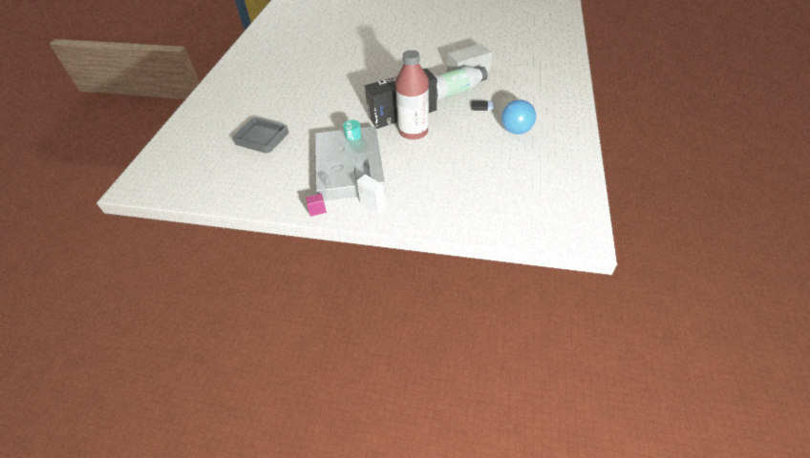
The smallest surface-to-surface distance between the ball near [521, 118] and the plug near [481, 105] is 5 cm.
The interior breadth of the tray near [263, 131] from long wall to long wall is 7 cm.
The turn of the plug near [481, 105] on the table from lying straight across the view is 5 deg.
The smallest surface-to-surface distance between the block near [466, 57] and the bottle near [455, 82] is 1 cm.
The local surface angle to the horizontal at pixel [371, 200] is 90 deg.
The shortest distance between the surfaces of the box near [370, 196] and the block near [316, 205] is 6 cm.
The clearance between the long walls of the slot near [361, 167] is 3 cm.
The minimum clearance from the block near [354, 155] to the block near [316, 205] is 1 cm.
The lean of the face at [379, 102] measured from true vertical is 0 deg.
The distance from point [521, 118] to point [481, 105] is 13 cm.
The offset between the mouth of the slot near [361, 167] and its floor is 3 cm.
